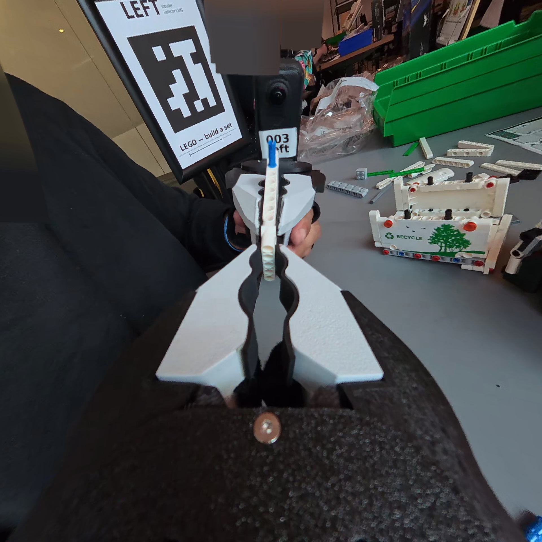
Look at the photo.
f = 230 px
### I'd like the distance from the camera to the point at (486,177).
I'd say 0.290 m.

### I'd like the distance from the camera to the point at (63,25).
I'd say 1.868 m.

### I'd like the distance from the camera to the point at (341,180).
I'd say 0.433 m.

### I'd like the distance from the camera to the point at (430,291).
I'd say 0.214 m.

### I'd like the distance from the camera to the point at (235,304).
I'd say 0.088 m.

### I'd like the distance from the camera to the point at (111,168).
I'd say 0.353 m.

